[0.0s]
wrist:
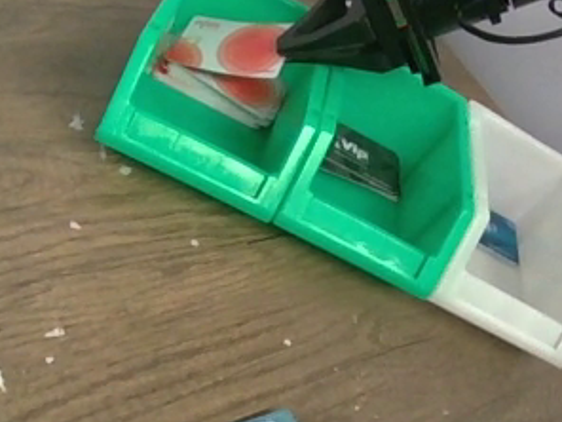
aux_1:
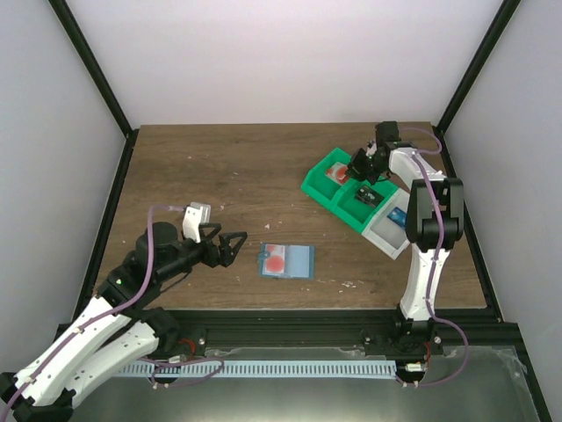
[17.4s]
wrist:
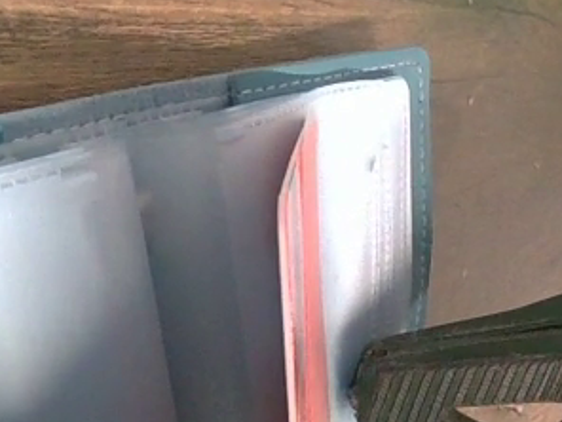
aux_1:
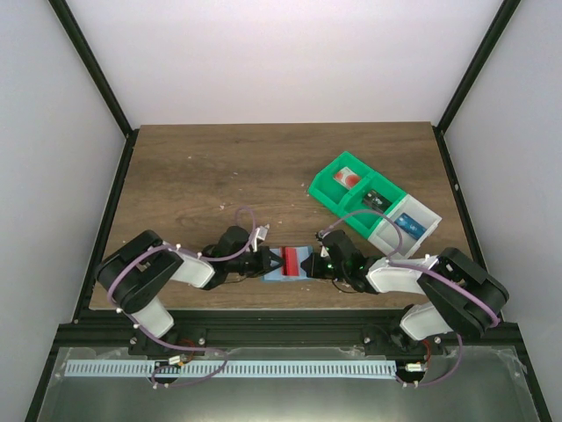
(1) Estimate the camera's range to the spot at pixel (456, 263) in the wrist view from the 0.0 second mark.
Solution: About 50 centimeters.
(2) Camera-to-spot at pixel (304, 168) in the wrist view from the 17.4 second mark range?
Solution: About 11 centimeters.
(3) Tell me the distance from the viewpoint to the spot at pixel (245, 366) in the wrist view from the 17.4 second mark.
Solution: About 11 centimeters.
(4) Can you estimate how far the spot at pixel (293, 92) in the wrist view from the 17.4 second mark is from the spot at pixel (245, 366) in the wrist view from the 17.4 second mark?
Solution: About 4 centimeters.
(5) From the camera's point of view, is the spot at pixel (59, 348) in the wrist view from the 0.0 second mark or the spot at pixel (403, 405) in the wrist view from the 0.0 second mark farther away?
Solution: The spot at pixel (403, 405) in the wrist view from the 0.0 second mark.
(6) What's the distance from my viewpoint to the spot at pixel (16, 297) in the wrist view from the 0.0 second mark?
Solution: About 39 centimeters.
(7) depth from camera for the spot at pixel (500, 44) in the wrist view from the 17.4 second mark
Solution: About 24 centimeters.
